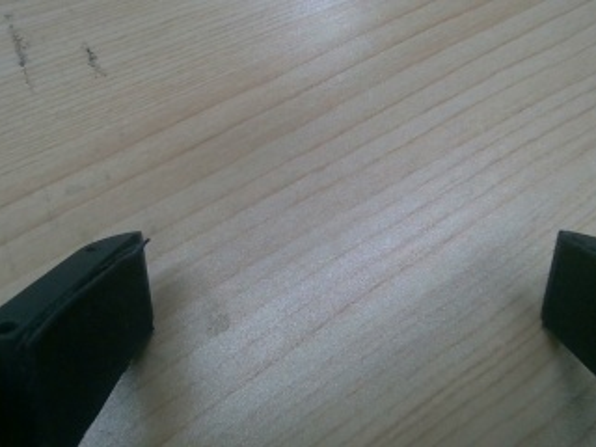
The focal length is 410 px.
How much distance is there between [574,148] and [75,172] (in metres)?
0.146

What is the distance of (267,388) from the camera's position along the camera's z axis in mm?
91

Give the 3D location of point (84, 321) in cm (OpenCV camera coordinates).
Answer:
(-3.5, 1.6, 6.6)

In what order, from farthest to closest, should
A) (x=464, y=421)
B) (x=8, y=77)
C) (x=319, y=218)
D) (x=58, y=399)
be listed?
(x=8, y=77) → (x=319, y=218) → (x=464, y=421) → (x=58, y=399)

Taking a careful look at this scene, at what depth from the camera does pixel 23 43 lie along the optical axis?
14.1cm

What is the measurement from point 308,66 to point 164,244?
75mm

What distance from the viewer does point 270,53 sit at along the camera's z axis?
0.448 feet

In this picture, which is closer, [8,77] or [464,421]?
[464,421]

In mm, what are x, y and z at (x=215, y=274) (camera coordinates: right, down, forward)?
(-21, 13, 103)

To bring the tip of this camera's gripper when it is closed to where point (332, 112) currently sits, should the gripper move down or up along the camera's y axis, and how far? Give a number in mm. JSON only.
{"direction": "up", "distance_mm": 42}

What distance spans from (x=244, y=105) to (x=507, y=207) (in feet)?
0.271

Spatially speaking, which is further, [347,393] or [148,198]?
[148,198]

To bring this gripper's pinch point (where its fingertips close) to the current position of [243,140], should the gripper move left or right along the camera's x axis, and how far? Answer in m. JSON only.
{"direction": "left", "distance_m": 0.028}

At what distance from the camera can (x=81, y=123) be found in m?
0.125

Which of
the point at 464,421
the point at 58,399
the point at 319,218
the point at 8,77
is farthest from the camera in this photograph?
the point at 8,77

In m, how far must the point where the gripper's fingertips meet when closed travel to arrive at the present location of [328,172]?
0.022

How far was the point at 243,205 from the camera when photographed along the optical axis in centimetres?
11.1

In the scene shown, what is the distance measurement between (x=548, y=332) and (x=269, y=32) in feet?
0.410

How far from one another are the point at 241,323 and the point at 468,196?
7.0 cm

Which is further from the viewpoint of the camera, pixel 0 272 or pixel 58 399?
pixel 0 272

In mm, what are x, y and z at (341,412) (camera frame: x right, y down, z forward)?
(10, 41, 88)

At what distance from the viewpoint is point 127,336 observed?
0.078 m

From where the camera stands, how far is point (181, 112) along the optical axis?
0.126 m

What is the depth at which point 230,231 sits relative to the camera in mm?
108

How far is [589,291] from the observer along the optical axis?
7.2 cm

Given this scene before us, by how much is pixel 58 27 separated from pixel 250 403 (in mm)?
144

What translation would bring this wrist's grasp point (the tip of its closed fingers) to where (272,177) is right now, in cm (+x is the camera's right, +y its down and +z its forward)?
(-1.8, -2.0, 0.2)
